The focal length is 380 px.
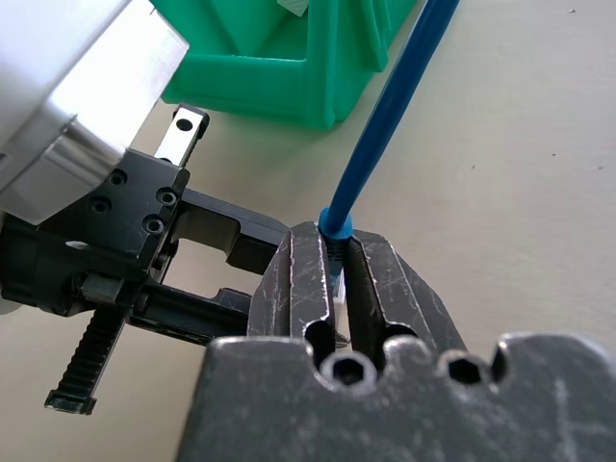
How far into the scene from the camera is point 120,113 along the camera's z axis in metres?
0.072

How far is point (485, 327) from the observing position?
12.3 cm

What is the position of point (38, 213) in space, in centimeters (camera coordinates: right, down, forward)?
(-5.1, -0.3, 7.3)

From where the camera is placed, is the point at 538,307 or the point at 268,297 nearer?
the point at 268,297

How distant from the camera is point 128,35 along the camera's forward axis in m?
0.067

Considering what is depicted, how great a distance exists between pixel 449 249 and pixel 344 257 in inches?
2.44

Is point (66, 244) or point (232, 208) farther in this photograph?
point (232, 208)

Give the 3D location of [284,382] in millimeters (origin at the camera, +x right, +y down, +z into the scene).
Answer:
(-2, 18, 45)

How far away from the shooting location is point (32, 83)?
5.9 cm

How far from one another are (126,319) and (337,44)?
0.133 metres

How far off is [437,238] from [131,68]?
0.115m

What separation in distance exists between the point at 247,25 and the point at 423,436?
24.6 cm

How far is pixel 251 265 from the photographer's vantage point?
0.441ft

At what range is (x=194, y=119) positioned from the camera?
0.444 feet

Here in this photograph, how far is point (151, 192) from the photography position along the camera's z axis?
104 millimetres

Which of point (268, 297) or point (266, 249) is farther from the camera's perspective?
point (266, 249)

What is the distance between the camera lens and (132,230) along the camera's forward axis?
97 mm
